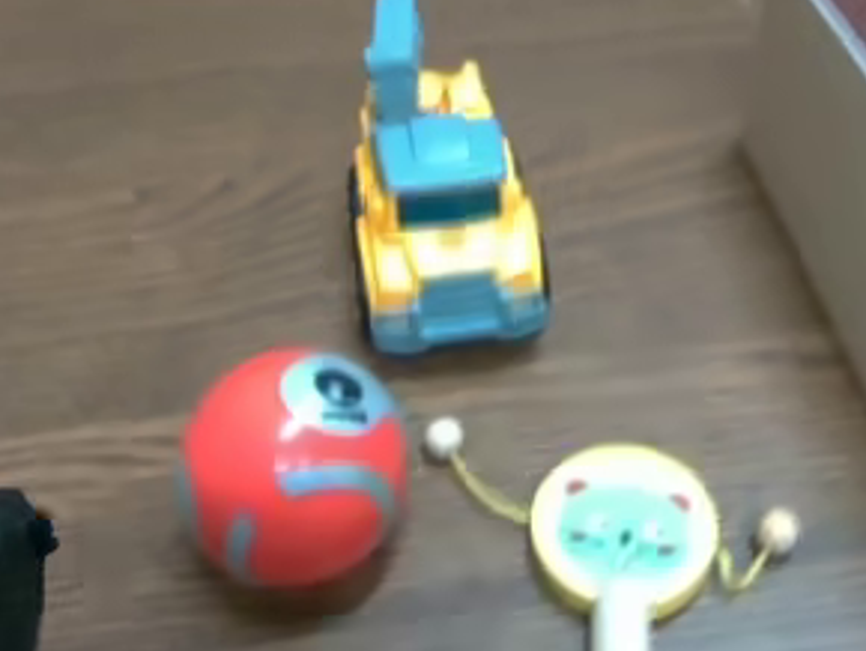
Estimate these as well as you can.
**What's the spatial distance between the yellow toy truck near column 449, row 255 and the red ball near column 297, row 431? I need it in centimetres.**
8.2cm

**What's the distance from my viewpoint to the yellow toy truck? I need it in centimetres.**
29.8cm

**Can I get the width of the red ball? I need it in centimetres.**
5.4cm

